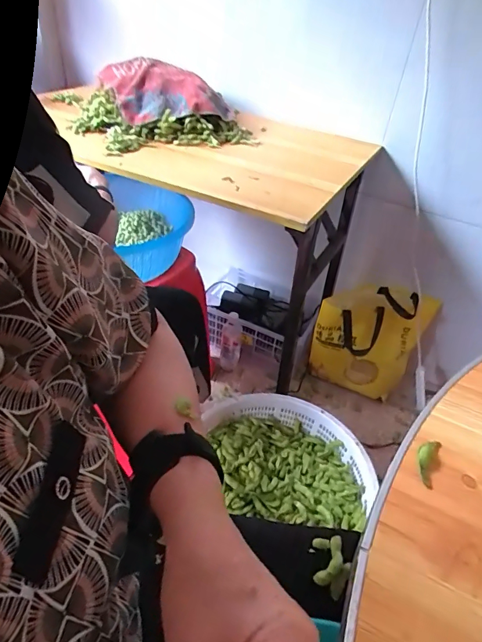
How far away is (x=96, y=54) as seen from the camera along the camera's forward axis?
54.00 inches

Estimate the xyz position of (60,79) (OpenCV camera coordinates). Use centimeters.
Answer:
(-63.3, -84.7, 144.0)

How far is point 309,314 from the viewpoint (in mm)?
1582

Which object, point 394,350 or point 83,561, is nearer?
point 83,561

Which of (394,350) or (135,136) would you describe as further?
(394,350)

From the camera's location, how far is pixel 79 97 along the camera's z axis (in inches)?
45.19

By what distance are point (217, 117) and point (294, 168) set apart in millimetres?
252

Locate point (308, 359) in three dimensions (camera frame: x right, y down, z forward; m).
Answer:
(0.232, 0.130, 1.411)

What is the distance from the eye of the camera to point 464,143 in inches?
52.10

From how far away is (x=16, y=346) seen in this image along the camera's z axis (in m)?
0.221

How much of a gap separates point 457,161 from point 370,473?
1128 millimetres

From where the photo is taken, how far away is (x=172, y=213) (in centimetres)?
108.5

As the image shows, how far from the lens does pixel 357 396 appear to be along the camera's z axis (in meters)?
1.397

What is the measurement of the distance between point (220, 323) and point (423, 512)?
1.086 meters

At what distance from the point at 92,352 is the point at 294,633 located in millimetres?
194

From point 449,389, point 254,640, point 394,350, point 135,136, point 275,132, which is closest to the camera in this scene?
point 254,640

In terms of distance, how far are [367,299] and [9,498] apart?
3.920 feet

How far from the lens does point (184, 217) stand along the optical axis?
106.6cm

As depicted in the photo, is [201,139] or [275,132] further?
[275,132]

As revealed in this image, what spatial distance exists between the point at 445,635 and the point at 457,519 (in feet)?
0.290

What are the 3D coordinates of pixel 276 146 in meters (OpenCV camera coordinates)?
(0.087, -0.434, 1.022)

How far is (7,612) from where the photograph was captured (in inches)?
7.21

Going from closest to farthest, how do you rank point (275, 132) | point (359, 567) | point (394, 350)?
1. point (359, 567)
2. point (275, 132)
3. point (394, 350)
